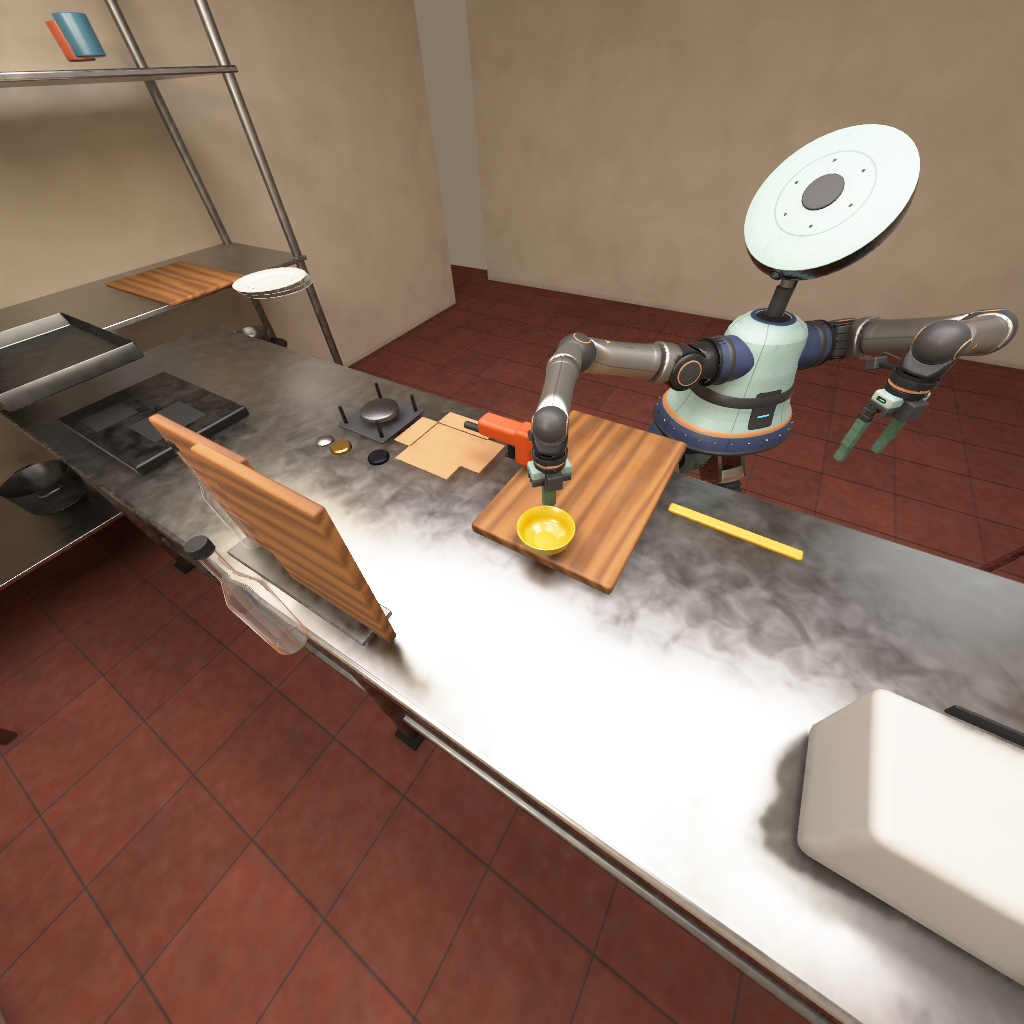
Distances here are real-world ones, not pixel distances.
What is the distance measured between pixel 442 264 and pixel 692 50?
2334 millimetres

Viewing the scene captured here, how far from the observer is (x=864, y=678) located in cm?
67.9

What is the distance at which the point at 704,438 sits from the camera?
3.715ft

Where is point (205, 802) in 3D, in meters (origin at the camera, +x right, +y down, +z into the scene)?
(-1.031, 0.978, 1.361)

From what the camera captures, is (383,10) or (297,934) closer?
(297,934)

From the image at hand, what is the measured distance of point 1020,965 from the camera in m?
0.417

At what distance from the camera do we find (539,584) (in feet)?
2.729

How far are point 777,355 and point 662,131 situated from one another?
3.329 m

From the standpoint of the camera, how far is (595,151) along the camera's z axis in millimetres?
3381

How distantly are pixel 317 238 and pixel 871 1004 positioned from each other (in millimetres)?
3820

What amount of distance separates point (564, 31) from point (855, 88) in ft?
6.715

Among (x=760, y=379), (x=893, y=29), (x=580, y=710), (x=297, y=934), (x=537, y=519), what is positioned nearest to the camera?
(x=580, y=710)

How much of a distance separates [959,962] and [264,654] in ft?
6.546

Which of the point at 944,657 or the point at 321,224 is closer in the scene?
the point at 944,657

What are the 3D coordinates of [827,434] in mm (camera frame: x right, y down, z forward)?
(1962, -482, 2516)

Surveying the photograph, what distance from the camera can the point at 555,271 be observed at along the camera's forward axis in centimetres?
420.4

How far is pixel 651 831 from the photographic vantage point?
55.7 cm

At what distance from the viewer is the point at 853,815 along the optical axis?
448 millimetres

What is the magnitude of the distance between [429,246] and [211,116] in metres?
1.784

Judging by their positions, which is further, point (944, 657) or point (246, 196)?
point (246, 196)

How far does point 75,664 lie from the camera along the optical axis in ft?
5.629

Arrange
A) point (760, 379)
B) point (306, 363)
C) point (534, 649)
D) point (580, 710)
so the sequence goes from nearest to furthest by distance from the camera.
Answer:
1. point (580, 710)
2. point (534, 649)
3. point (760, 379)
4. point (306, 363)

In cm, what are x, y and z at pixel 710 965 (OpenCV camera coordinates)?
(52.3, 119.5, 106.6)
